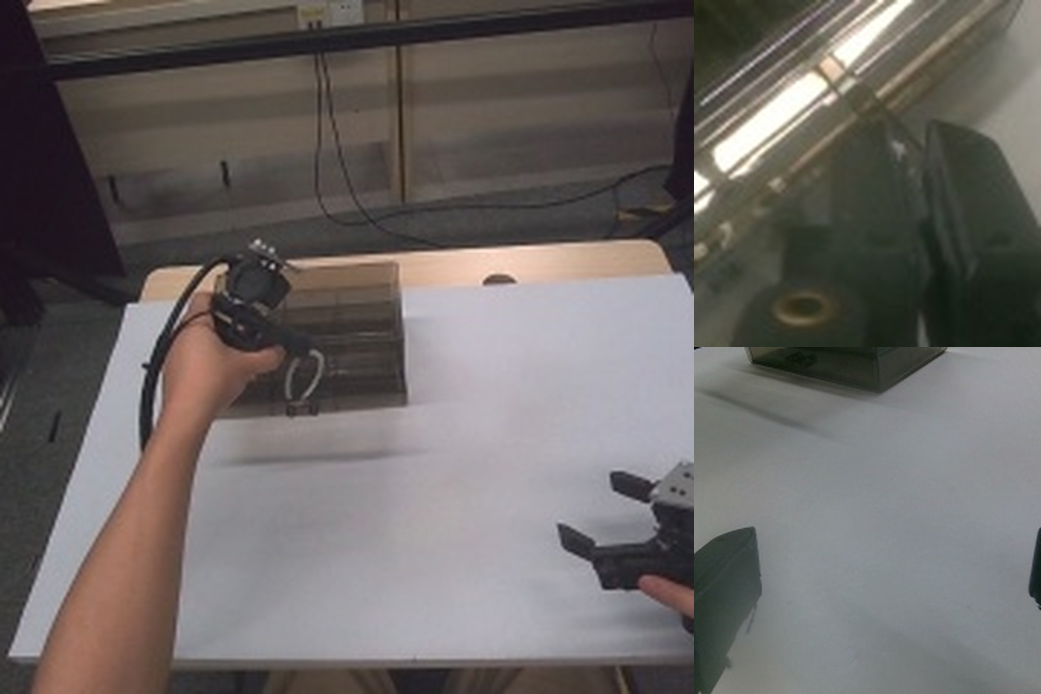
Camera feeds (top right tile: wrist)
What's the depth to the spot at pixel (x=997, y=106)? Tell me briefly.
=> Seen from the camera, the spot at pixel (x=997, y=106) lies at a depth of 26.1 cm.
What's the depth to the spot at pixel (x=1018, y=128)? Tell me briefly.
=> Seen from the camera, the spot at pixel (x=1018, y=128) lies at a depth of 26.0 cm.
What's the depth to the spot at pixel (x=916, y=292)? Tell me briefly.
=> Seen from the camera, the spot at pixel (x=916, y=292) lies at a depth of 8.3 cm.
